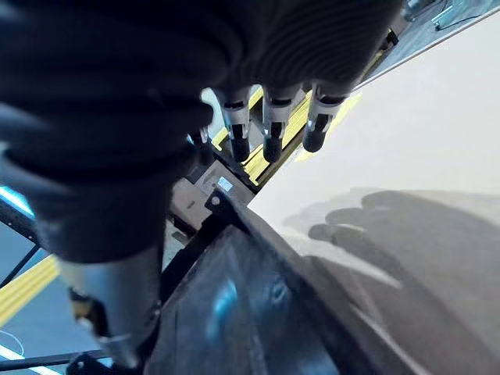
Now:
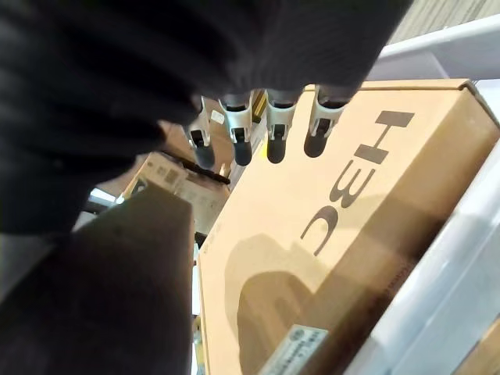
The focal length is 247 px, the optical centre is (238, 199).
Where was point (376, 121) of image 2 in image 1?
out of view
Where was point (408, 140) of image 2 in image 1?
out of view
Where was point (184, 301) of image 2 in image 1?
on the gripper
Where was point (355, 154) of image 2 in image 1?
out of view
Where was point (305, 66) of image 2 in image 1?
on the gripper
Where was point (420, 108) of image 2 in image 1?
out of view
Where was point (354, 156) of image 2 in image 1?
out of view
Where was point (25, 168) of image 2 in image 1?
on the gripper
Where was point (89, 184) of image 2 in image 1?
on the gripper
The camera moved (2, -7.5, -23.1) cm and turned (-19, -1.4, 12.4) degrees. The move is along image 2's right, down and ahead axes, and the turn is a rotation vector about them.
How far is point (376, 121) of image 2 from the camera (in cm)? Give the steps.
Same point in image 1: out of view, so can't triangulate
Estimated depth ≈ 23.6 cm
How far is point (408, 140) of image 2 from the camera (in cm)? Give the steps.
Same point in image 1: out of view, so can't triangulate
Estimated depth ≈ 20.0 cm
